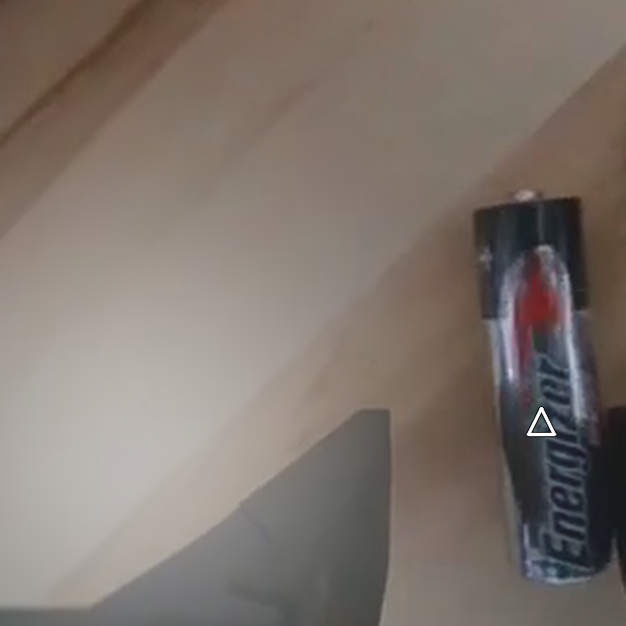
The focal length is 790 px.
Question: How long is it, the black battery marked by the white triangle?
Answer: 51 millimeters

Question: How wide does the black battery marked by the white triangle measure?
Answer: 13 millimeters

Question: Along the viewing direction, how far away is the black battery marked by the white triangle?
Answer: 102 millimeters

